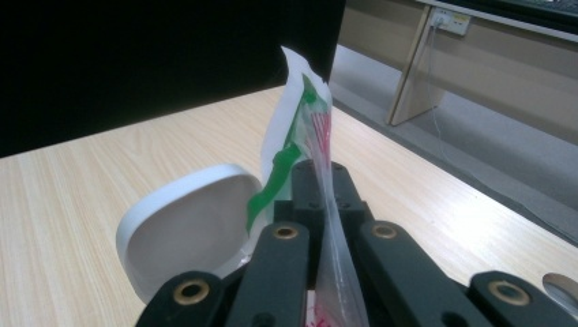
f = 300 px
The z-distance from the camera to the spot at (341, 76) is 91.0 in.
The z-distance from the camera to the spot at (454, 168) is 59.7 in.
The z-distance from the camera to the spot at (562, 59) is 43.1 in.
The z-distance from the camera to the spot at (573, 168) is 63.6 in.
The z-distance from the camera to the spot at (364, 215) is 3.2 in.
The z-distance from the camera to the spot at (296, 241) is 2.7 in.
